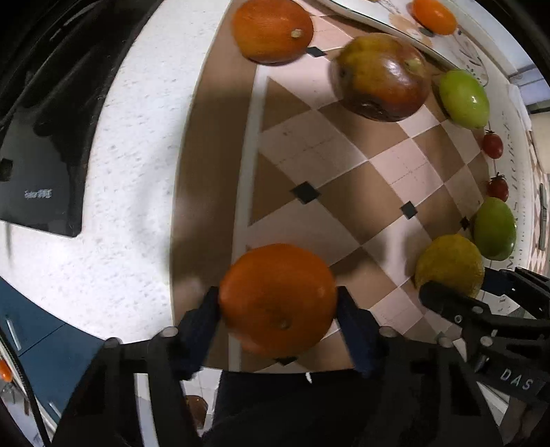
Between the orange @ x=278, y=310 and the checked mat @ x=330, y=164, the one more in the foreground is the orange.
